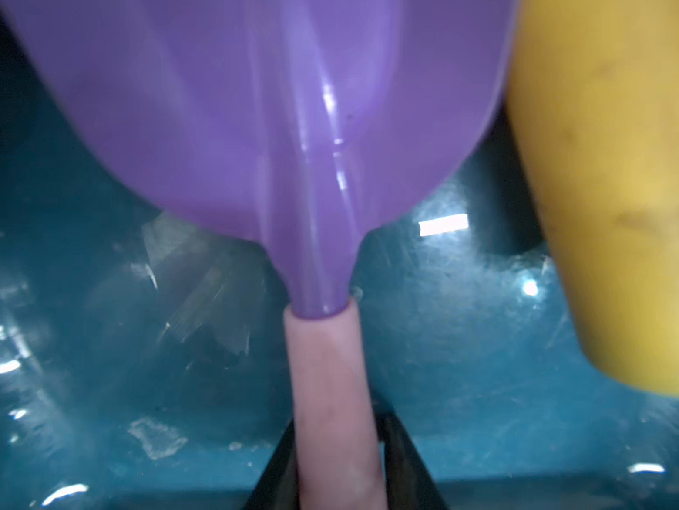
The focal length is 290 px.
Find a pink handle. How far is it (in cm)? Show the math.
Pixel: (338, 456)
Endpoints: (293, 411), (370, 404)
Size in the image = √((370 - 293)² + (411 - 404)²) = 77 px
Actual size ≈ 1.8 cm
Distance from the camera = focal length × actual size / size in the image = 290 × 1.8 / 77 = 6.8 cm
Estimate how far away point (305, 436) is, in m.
0.068
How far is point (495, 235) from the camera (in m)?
0.073
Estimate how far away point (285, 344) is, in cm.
8.7
